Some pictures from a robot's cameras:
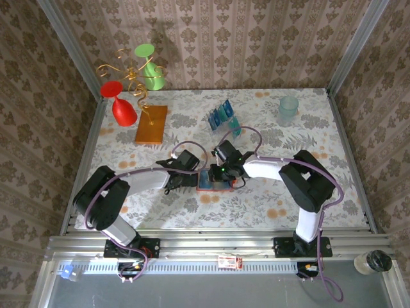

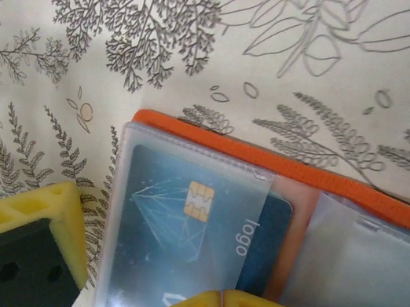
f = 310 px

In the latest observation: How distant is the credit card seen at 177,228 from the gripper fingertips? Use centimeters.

2.9cm

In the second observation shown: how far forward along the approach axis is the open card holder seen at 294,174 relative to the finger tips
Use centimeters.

0.8cm

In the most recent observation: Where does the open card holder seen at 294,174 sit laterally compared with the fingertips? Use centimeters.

2.0cm right

